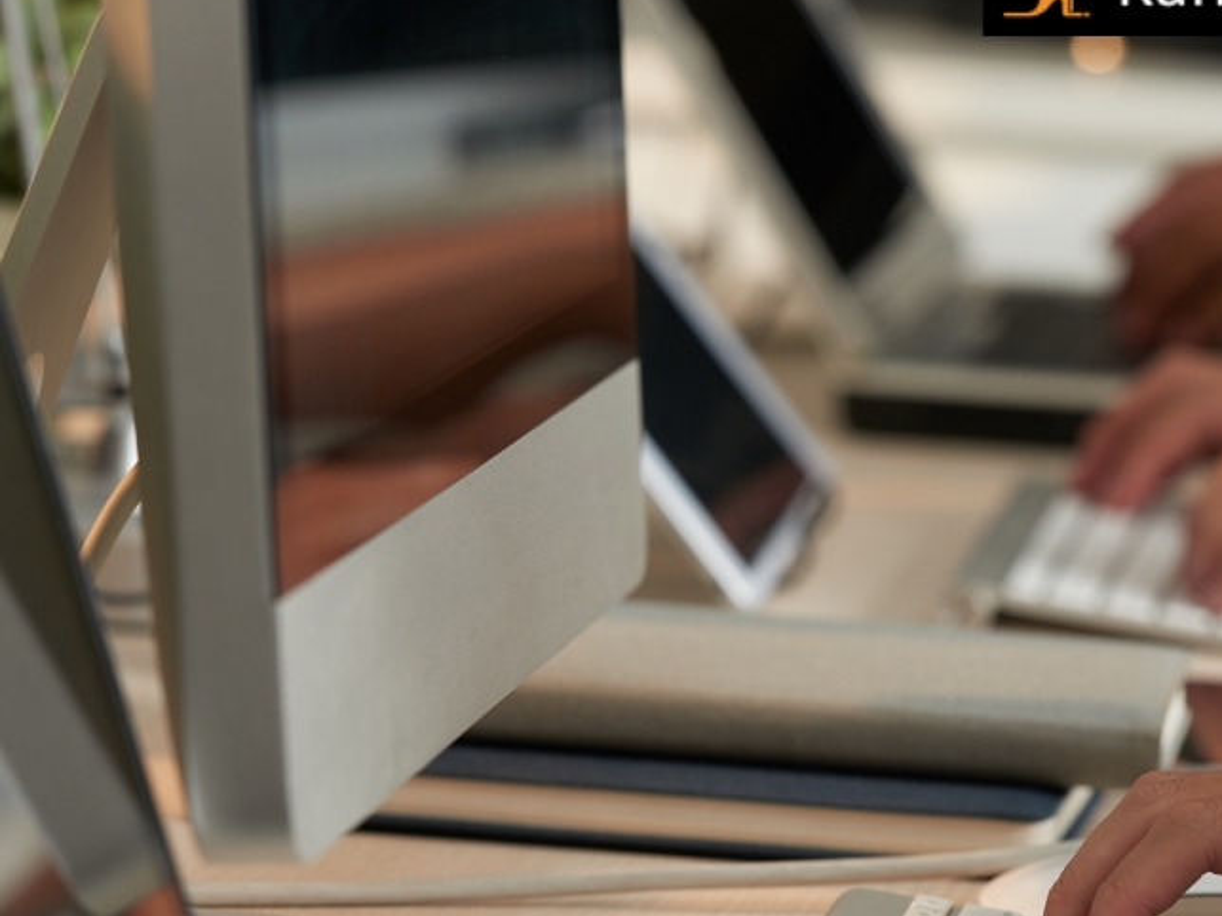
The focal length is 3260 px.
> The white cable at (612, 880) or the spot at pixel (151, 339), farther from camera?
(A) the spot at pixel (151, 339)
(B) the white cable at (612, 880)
(B) the white cable at (612, 880)
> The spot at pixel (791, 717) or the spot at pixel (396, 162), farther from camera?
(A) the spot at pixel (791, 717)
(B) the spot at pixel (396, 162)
(A) the spot at pixel (791, 717)
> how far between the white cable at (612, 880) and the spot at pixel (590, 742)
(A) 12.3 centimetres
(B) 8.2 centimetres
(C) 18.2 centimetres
(B) 8.2 centimetres
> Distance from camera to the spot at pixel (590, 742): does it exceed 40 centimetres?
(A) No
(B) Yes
(B) Yes
